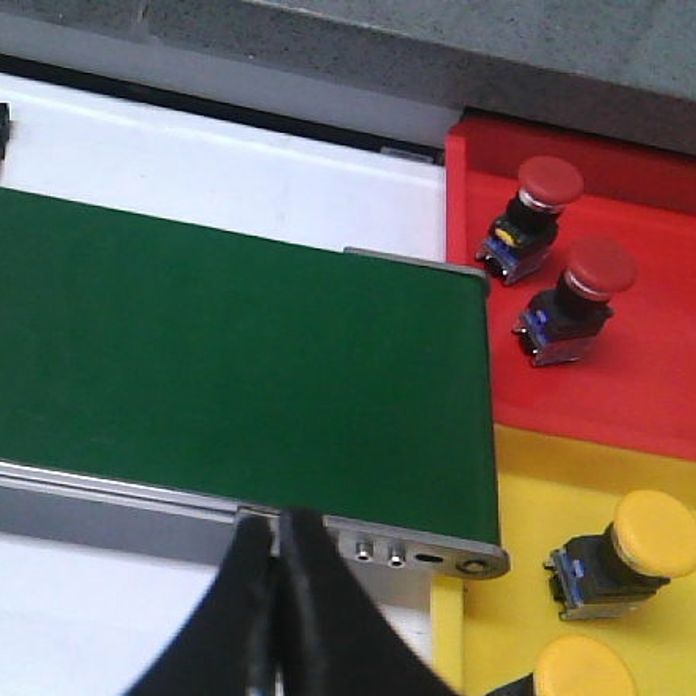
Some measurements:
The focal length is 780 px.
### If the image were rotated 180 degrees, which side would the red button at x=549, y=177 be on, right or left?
Left.

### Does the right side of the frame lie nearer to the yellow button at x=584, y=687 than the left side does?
Yes.

